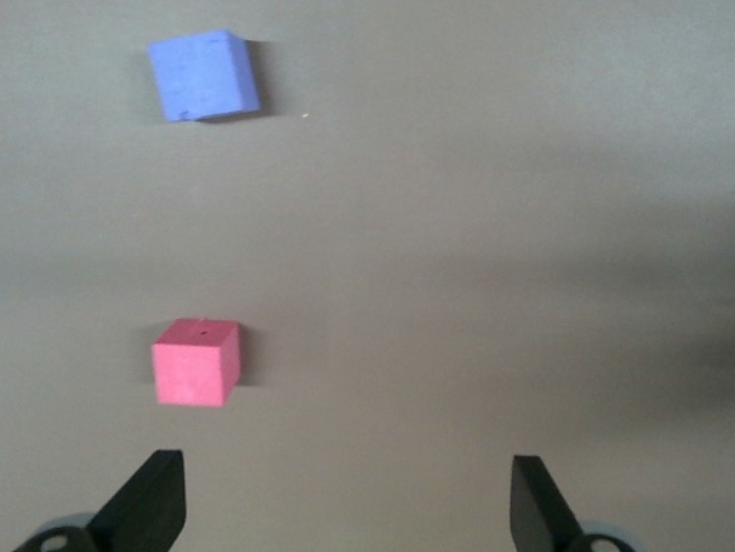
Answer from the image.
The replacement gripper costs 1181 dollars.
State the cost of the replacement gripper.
1181 dollars

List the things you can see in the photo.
There are two coloured cubes, one blue and one pink, and two dark gripper fingers.

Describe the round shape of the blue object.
It's not round; it's a cube.

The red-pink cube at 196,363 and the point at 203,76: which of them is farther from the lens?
The red-pink cube.

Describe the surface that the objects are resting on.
They are on a plain, greyish flat surface.

